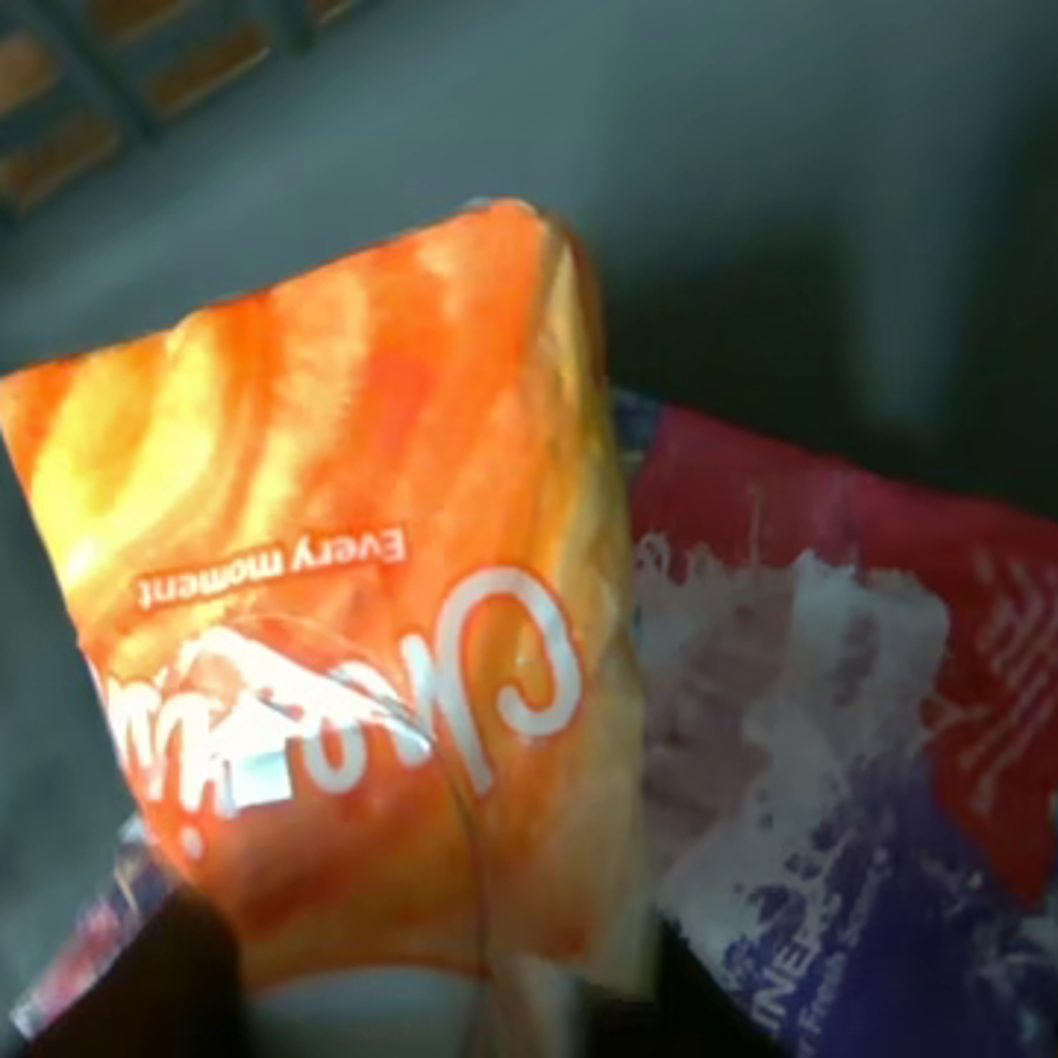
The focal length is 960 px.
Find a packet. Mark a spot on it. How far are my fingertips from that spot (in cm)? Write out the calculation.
Where the fingertips would meet: pixel (393, 869), depth ≈ 9.5 cm
Packet: pixel (315, 468), depth ≈ 7.3 cm
Forward = object depth − fingertip depth = 7.3 − 9.5 = -2.2 cm
Right of the fingertips ≈ -0.6 cm
Down from the fingertips ≈ -3.8 cm
Straight-line distance = √(forward² + right² + down²) = √((-2.2)² + (-0.6)² + (-3.8)²) = 4.4 cm
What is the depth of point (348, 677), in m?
0.07
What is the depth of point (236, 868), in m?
0.07
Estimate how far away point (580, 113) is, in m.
0.20
